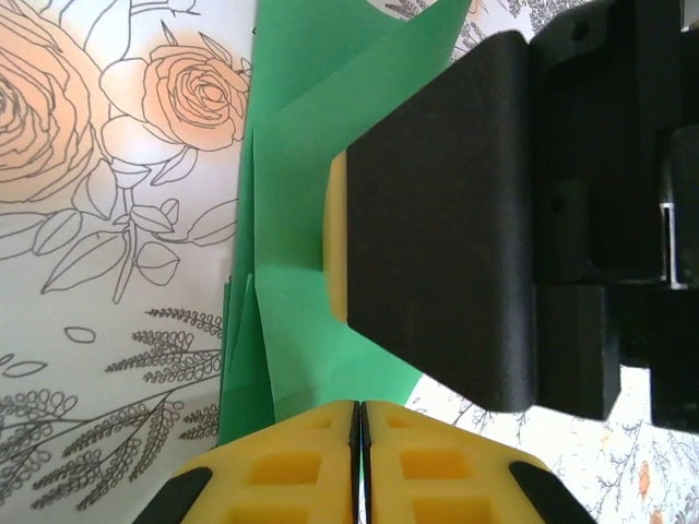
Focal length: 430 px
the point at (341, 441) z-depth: 2.8 inches
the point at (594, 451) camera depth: 8.9 inches
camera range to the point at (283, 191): 4.6 inches
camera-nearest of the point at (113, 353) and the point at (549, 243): the point at (549, 243)
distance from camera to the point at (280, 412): 4.3 inches
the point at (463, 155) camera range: 2.7 inches
